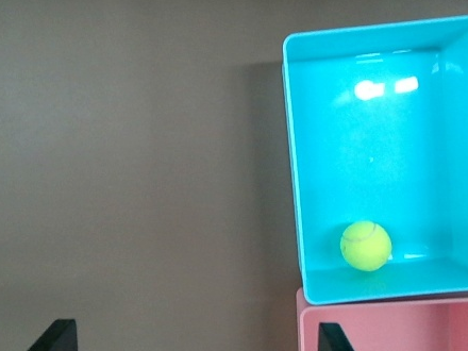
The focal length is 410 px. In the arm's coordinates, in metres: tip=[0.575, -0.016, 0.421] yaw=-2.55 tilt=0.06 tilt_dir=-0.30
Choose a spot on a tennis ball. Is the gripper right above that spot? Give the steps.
Tennis ball: pixel (366, 241)
Where the gripper would land: (229, 203)
Gap right in the picture ≈ 0.183 m
Gap up in the picture ≈ -0.050 m
Picture right, in the arm's axes = (cos(yaw), sin(yaw)) = (cos(-2.55), sin(-2.55)) = (-0.830, -0.558)
Picture up, in the arm's axes = (-sin(yaw), cos(yaw)) = (0.558, -0.830)
Move = gap right × picture right + gap up × picture up = 0.183 × (-0.830, -0.558) + (-0.050) × (0.558, -0.830) = (-0.180, -0.061) m
Target = tip + move = (0.575, -0.016) + (-0.180, -0.061) = (0.395, -0.077) m
Length of the move = √((-0.180)² + (-0.061)²) = 0.190 m
Lined up (within 0.02 m)? 0.190 ≥ 0.02, so no
